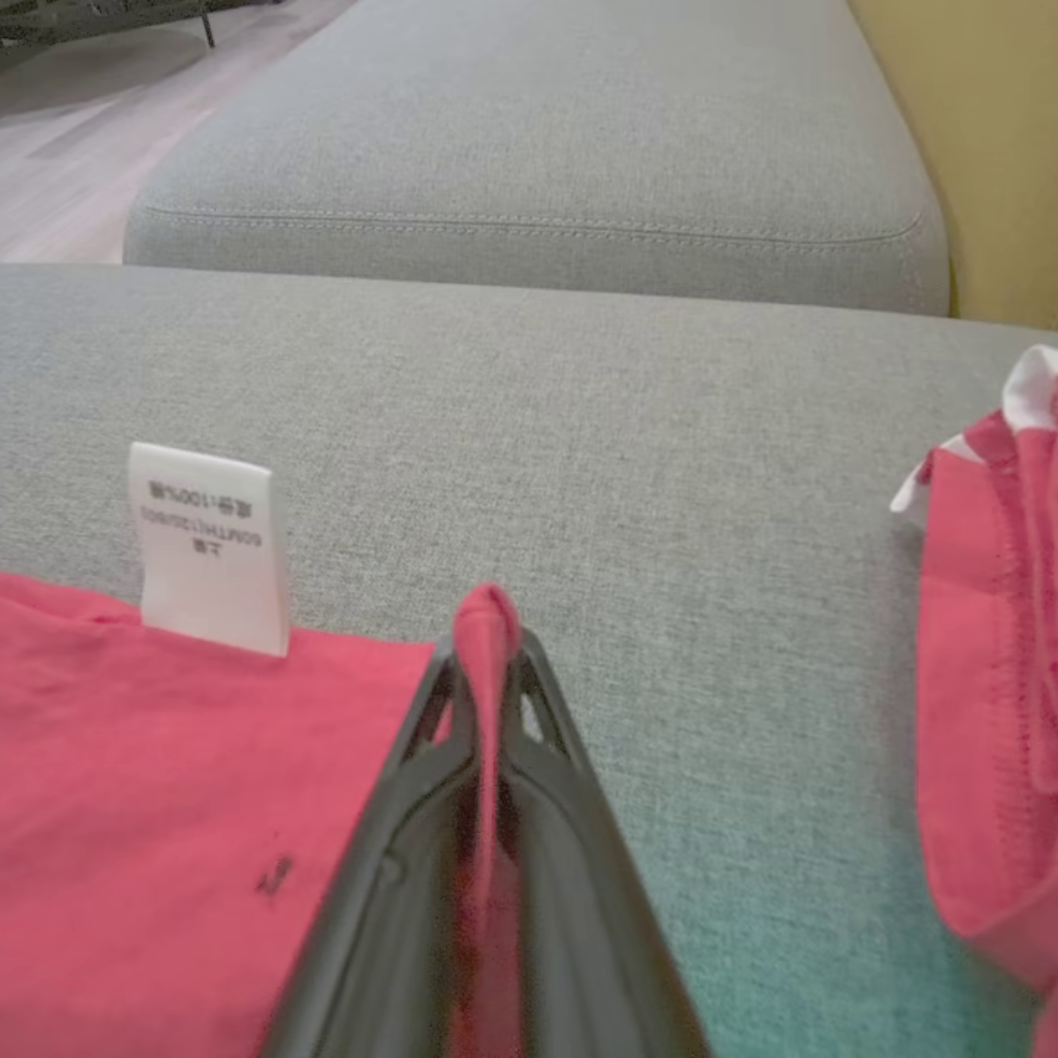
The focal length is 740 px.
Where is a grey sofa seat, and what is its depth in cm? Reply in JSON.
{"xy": [575, 144], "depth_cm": 46.6}
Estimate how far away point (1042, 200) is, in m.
0.372
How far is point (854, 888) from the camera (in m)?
0.133
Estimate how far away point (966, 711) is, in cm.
13.1
